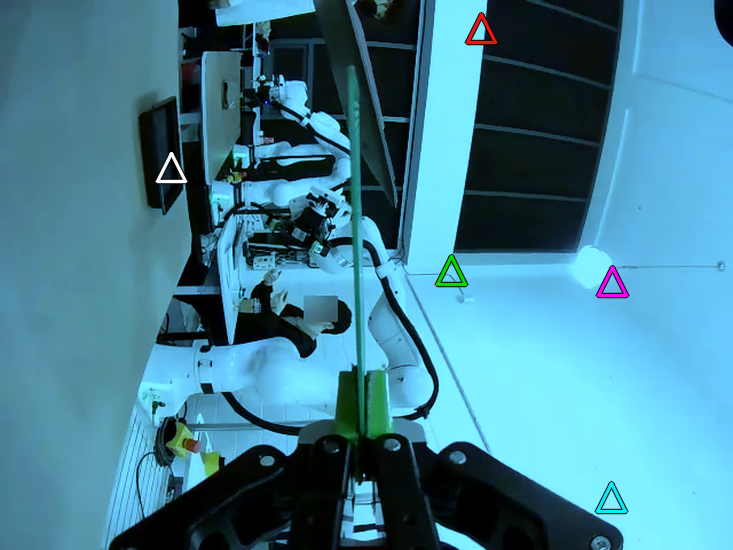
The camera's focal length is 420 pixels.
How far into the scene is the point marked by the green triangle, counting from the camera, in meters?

5.45 m

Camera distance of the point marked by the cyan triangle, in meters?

2.56 m

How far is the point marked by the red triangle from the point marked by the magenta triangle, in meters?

3.71 m

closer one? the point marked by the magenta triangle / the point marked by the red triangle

The point marked by the red triangle

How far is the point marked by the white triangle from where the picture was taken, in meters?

0.72 m

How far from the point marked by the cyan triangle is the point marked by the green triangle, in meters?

3.53 m

